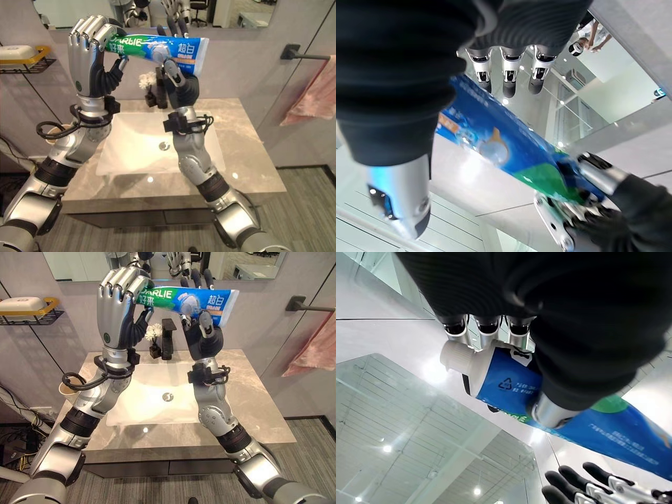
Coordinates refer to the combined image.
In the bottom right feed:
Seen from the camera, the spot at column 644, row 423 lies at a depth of 14.5 centimetres.
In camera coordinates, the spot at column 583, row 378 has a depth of 6.0 centimetres.
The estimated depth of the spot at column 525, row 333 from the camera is 13.0 centimetres.
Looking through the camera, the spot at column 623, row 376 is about 6.0 centimetres away.
